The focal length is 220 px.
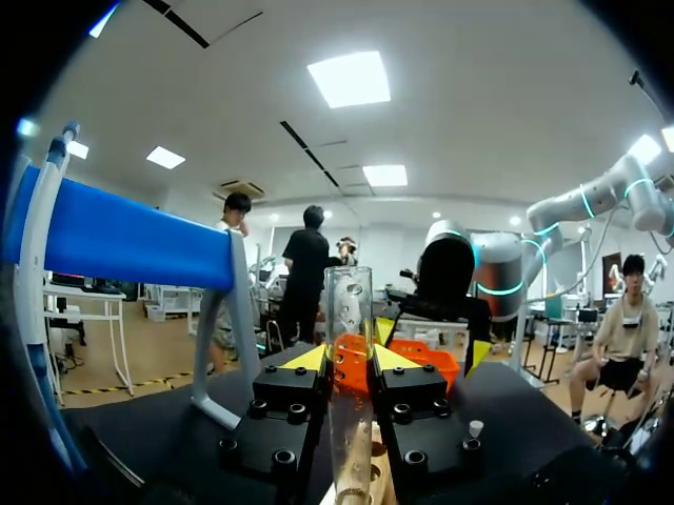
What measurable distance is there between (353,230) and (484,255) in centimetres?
528.2

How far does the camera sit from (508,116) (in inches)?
55.10

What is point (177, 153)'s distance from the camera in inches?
90.04

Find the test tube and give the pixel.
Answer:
(348, 317)

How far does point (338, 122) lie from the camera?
203.3 cm

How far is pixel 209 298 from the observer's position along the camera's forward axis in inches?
9.28

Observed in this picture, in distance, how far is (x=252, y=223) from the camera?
5.719m

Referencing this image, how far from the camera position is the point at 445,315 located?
10.09 inches

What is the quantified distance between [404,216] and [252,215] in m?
3.575

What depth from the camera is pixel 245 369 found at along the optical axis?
21.1cm

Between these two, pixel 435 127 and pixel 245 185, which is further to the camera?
pixel 245 185

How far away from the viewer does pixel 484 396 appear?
34.3cm

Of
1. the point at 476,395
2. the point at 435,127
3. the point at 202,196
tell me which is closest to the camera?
the point at 476,395

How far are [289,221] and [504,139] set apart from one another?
16.647ft

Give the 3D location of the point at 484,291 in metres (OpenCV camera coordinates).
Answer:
(0.265, 0.055, 0.373)

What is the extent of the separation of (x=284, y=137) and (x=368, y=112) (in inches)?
41.66

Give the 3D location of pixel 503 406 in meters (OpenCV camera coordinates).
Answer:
(0.298, 0.274, 0.283)

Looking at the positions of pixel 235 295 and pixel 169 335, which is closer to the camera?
pixel 235 295
